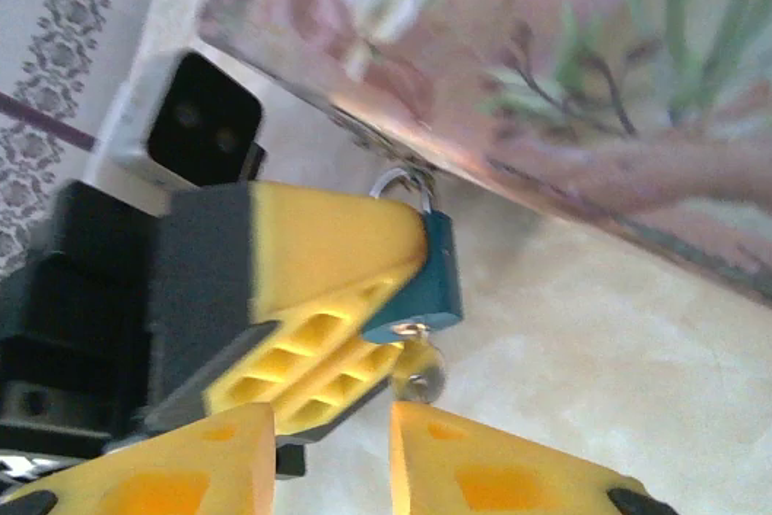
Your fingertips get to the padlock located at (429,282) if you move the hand two centimetres to the right, one centimetre up and four centimetres forward.
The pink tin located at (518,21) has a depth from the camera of nine centimetres.
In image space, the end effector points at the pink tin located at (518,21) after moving up.
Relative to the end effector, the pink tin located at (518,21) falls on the right.
